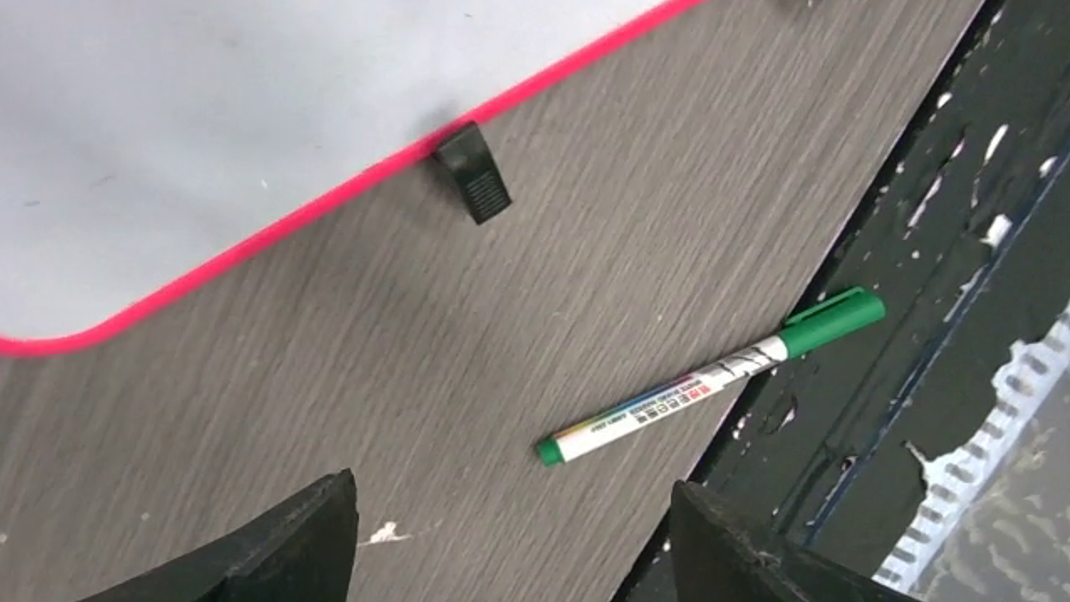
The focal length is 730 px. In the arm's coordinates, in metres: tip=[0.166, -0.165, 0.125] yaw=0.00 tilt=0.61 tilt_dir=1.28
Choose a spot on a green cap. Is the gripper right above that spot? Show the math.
Green cap: pixel (851, 309)
Spot straight below the gripper: (452, 364)
Gap right in the image ≈ 0.149 m
Gap up in the image ≈ 0.016 m
Image right, in the arm's axes = (cos(yaw), sin(yaw)) = (cos(0.00), sin(0.00)) = (1.000, 0.000)
Image up, in the arm's axes = (-sin(yaw), cos(yaw)) = (0.000, 1.000)
Move = gap right × image right + gap up × image up = 0.149 × (1.000, 0.000) + 0.016 × (0.000, 1.000) = (0.149, 0.016) m
Target = tip + move = (0.166, -0.165) + (0.149, 0.016) = (0.315, -0.149) m
Length of the move = √(0.149² + 0.016²) = 0.150 m
Lined up (within 0.02 m)? 0.150 ≥ 0.02, so no
